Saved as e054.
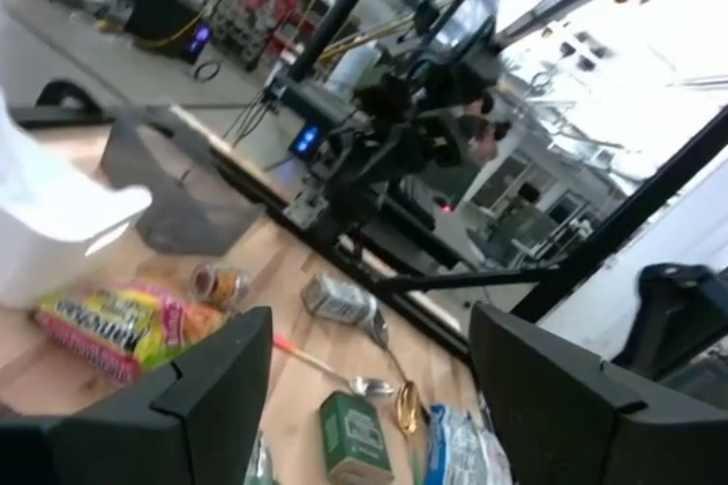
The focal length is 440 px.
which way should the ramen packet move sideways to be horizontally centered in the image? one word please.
right

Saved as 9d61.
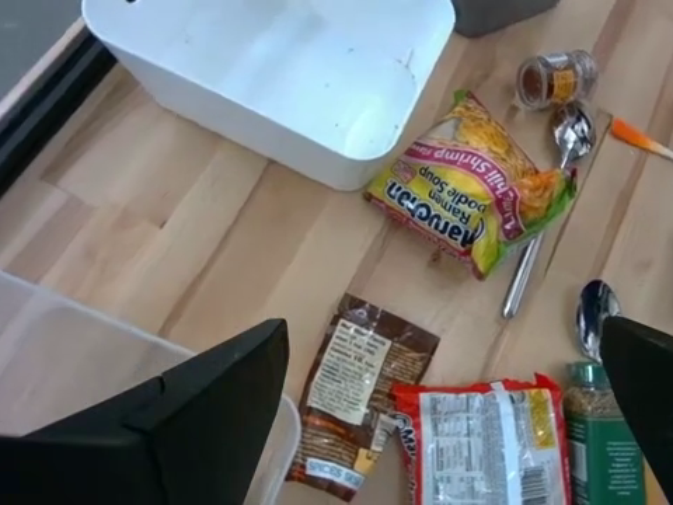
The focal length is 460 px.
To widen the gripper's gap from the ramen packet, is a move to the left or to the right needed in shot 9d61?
left

